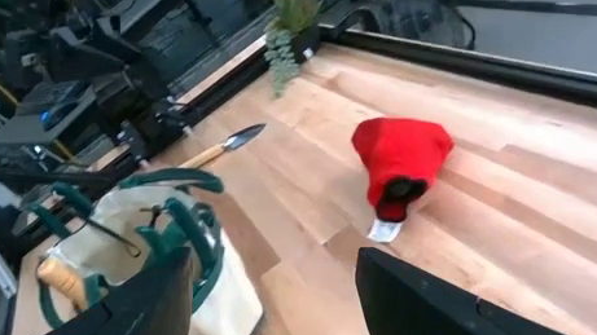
For someone standing behind the camera and facing the same way, is the wooden handle at pixel (x=55, y=273) to their left or right of the red glove at pixel (x=403, y=145)?
left

Judged from the camera's view, is the sentence 'the wooden handle at pixel (x=55, y=273) is not on the gripper's left' false or true?
false

Does the red glove at pixel (x=403, y=145) appear somewhere other than left of the photo's centre?
yes

